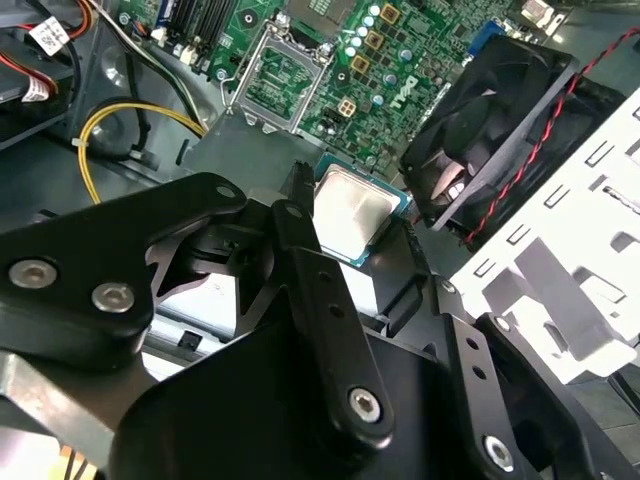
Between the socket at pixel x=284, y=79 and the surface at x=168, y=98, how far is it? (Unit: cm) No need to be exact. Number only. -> 9
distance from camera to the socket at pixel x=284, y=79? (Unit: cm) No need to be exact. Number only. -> 29
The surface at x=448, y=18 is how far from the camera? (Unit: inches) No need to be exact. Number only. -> 11
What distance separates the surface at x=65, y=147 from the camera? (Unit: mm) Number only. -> 318
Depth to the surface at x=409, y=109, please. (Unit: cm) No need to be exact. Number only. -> 30
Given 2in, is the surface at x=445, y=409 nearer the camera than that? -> no
